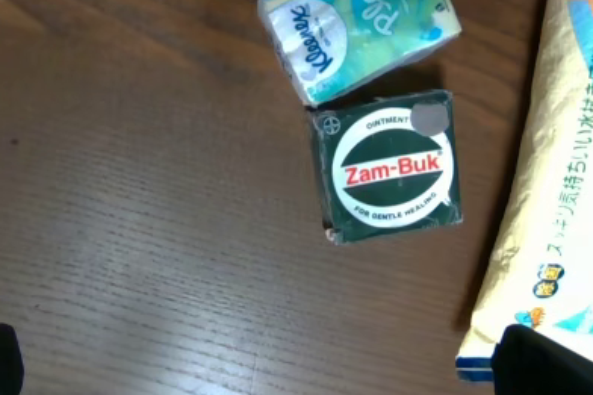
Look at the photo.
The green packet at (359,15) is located 155 mm from the end effector's fingertips.
